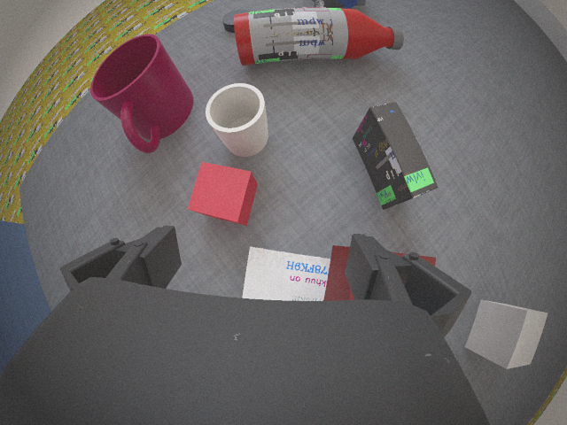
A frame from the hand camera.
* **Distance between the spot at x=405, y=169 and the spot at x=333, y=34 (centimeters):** 15.6
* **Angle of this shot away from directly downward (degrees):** 8
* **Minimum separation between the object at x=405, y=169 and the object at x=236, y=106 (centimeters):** 8.2
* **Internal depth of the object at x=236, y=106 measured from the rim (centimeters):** 4.8
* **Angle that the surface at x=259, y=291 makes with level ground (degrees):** 0
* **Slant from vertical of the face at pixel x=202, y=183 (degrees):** 90
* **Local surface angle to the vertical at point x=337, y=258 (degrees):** 12
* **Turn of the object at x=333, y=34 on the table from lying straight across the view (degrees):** 6
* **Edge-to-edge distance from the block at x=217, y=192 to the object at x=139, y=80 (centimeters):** 5.6
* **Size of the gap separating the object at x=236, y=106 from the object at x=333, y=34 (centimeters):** 5.9
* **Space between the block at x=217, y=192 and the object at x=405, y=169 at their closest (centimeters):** 10.3
